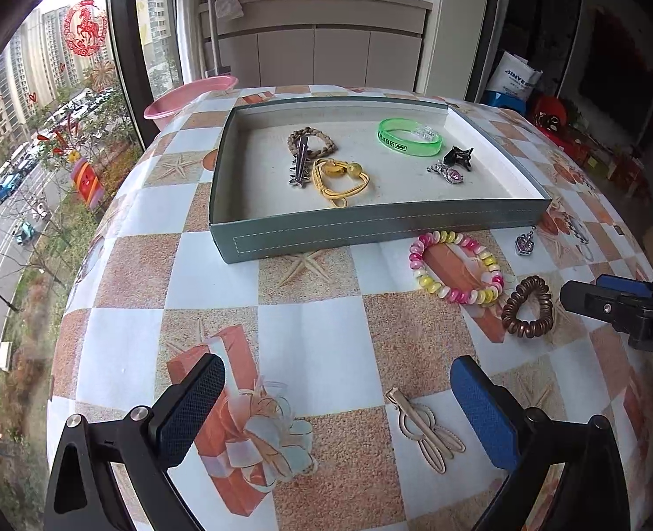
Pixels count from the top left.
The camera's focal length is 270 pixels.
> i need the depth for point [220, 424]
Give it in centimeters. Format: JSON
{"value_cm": 11.2}
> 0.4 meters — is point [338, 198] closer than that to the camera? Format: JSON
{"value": true}
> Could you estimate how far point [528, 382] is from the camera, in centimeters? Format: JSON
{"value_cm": 12.4}
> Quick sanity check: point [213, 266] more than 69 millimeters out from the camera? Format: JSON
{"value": true}
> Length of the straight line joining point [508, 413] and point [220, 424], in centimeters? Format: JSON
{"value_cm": 12.7}
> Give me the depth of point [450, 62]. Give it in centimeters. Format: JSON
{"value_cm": 102.6}
